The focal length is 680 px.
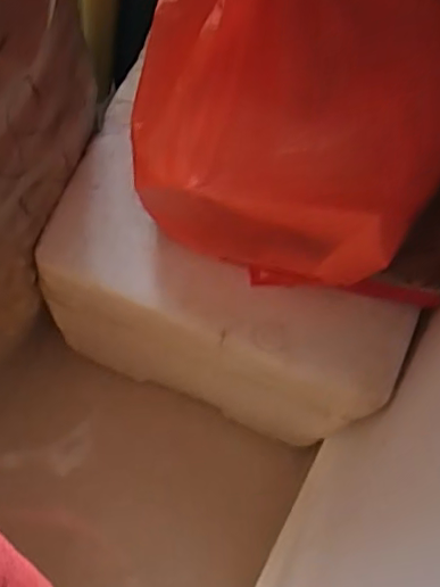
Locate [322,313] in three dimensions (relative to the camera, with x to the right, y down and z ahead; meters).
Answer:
(0.089, 0.019, 0.612)

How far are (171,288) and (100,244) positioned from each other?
0.075 metres

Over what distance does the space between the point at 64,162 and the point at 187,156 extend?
0.147 m

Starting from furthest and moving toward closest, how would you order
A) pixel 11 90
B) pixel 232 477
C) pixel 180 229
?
pixel 232 477 → pixel 180 229 → pixel 11 90

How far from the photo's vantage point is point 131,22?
0.866 m

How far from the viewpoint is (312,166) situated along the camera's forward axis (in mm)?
510

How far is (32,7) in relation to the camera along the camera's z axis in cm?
48.9

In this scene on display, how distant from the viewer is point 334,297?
2.036ft

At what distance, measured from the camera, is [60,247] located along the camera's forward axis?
602mm

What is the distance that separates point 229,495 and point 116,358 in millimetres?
221

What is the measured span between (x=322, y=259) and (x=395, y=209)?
0.066 metres

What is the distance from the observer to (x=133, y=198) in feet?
2.029

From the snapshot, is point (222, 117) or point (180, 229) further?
point (180, 229)

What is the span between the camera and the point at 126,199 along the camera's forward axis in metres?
0.619

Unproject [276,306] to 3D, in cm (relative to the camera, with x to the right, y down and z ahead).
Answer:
(4.9, 1.3, 61.0)

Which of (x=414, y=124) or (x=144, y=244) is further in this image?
(x=144, y=244)

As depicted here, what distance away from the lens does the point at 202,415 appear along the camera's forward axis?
0.849m

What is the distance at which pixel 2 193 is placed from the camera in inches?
20.65

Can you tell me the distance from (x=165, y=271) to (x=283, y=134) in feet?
0.535

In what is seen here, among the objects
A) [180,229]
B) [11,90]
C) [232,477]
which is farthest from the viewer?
[232,477]

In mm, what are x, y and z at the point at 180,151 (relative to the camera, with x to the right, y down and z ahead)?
(-31, -104, 517)

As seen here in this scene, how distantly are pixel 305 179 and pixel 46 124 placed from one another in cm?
21.4

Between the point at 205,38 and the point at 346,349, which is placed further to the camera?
the point at 346,349
